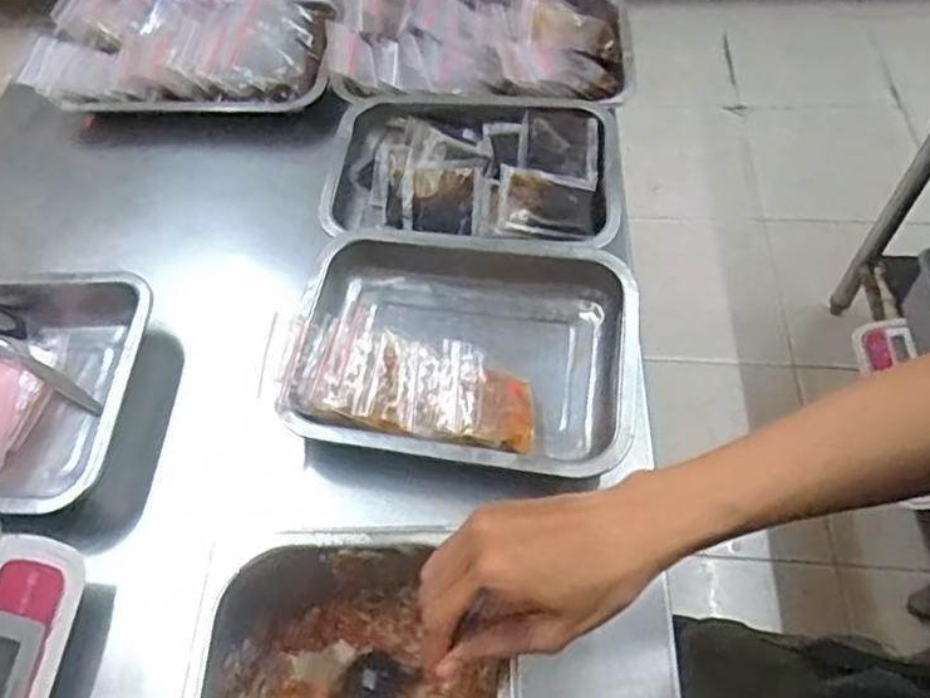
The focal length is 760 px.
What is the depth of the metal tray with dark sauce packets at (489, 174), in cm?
70.1
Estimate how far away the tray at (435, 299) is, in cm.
58.9
